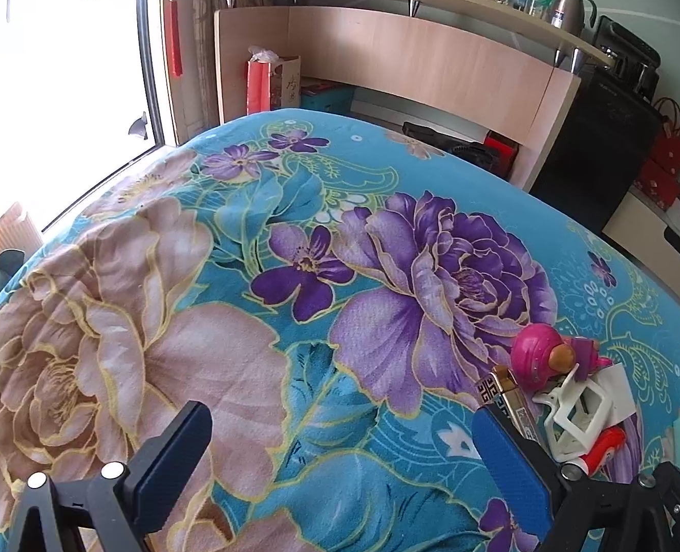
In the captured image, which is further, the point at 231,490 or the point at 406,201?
the point at 406,201

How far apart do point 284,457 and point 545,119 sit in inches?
44.64

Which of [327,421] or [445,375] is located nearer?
[327,421]

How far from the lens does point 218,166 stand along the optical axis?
0.282 metres

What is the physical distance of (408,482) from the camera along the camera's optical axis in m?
0.128

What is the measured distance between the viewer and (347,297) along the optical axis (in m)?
0.200

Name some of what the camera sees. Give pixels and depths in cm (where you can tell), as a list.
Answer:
- gold box [508, 402]: 14.4 cm
- window [42, 79]
- blue floral cloth [282, 284]: 20.1 cm
- red-and-white bottle [602, 447]

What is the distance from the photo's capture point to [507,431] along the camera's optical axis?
0.082 m

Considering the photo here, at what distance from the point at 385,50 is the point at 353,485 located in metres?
1.486

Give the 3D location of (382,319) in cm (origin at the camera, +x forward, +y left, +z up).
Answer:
(19.3, -2.6, -2.7)

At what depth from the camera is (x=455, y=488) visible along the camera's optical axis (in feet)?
0.414

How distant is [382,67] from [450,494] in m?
1.493

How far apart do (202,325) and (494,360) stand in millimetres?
185

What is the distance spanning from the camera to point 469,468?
134mm

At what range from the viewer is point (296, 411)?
5.81 inches

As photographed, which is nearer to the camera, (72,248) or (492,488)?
(492,488)

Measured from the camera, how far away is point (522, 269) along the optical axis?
24.2 centimetres

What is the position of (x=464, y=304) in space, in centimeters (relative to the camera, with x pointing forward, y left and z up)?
(20.8, -8.8, -1.8)
